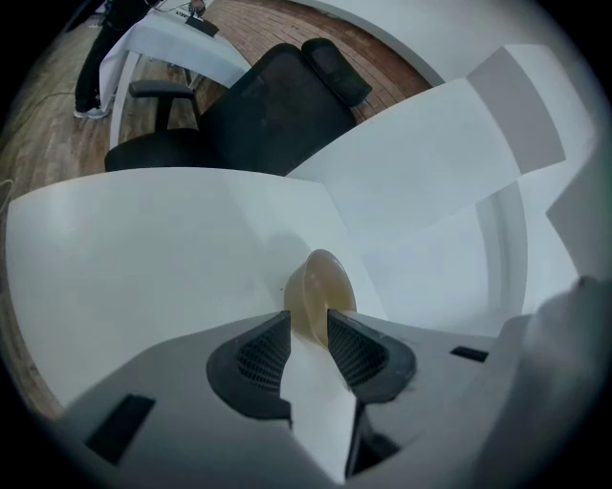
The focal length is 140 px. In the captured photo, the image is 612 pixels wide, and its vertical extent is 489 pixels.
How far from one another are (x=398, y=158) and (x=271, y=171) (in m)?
0.484

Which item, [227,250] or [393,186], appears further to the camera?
[393,186]

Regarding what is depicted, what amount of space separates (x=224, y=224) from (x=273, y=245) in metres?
0.065

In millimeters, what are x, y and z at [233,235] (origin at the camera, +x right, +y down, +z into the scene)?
(-74, -6, 135)

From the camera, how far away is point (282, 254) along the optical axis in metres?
0.183

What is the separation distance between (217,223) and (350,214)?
43.0cm

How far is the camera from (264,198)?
19.5cm

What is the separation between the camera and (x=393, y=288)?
1.677ft

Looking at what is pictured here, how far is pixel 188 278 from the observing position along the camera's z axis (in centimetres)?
8.8

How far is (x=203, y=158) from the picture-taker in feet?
1.596

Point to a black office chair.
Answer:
[258, 104]

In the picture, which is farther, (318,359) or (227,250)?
(318,359)

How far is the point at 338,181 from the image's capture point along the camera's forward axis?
1.532 ft

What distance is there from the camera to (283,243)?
0.193 m

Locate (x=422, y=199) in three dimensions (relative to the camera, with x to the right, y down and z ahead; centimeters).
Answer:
(35.7, -13.4, 37.3)

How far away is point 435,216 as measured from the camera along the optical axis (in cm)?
36.7

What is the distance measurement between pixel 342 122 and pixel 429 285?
2.398 feet

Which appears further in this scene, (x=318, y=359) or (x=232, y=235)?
(x=318, y=359)
